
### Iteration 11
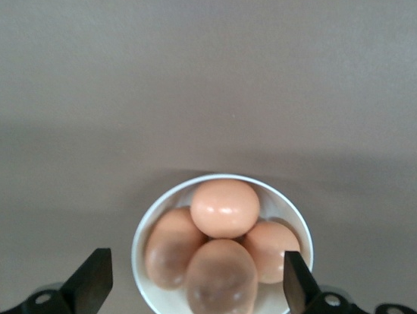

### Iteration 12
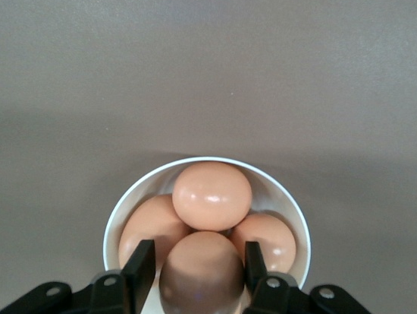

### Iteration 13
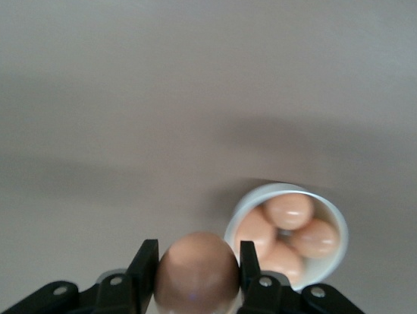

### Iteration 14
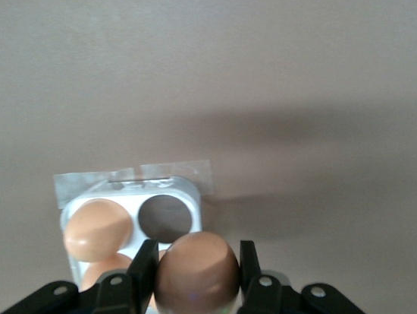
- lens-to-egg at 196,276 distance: 5.3 inches
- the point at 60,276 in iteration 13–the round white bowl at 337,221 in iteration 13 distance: 12.7 inches
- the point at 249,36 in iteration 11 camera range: 8.2 inches
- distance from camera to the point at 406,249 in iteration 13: 13.6 inches
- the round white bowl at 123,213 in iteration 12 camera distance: 6.8 inches
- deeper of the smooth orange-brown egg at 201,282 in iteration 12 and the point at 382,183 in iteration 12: The point at 382,183 in iteration 12
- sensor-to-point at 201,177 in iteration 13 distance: 12.4 inches
